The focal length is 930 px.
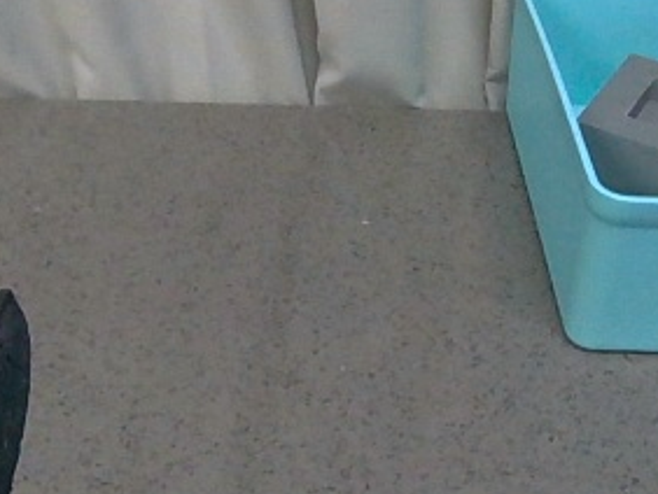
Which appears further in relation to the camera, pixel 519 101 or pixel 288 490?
pixel 519 101

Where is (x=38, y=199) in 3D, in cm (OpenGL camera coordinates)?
(-17.0, 2.8, -54.4)

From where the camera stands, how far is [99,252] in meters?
0.510

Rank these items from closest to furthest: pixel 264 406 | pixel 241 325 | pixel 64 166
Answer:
pixel 264 406 < pixel 241 325 < pixel 64 166

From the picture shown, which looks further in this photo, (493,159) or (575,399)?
(493,159)

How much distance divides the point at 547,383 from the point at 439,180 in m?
0.164

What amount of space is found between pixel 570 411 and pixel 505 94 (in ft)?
0.863

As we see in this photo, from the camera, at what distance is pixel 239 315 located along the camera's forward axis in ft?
1.562

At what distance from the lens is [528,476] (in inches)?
16.14

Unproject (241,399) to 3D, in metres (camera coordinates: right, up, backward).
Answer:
(-0.040, -0.069, -0.436)

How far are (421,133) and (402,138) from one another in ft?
0.047

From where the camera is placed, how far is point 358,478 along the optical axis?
406 millimetres

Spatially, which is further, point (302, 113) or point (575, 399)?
point (302, 113)

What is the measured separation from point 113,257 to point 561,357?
23.9 cm

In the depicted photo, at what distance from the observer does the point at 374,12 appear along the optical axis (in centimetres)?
57.3

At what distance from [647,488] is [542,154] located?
18.5cm

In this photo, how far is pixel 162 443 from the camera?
0.415m

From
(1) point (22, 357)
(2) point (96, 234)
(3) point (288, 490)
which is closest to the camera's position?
(1) point (22, 357)

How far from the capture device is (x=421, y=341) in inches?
18.42

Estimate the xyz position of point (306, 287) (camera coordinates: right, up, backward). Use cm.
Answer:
(-1.2, -2.1, -49.4)

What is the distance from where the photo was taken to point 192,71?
2.037 ft

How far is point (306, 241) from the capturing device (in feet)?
1.715

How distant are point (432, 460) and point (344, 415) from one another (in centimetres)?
4.4
